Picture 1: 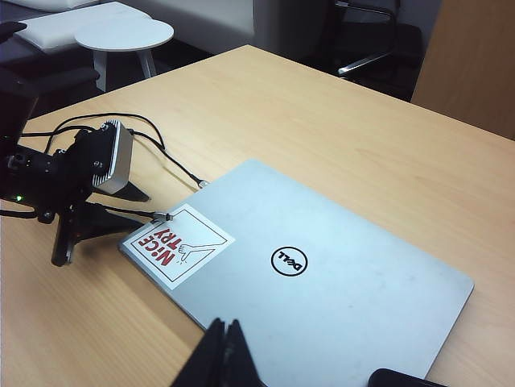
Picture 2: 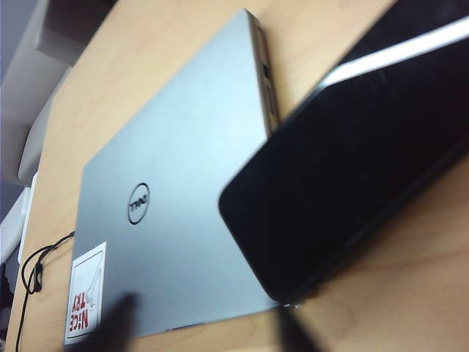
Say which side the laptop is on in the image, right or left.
left
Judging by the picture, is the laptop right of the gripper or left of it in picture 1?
right
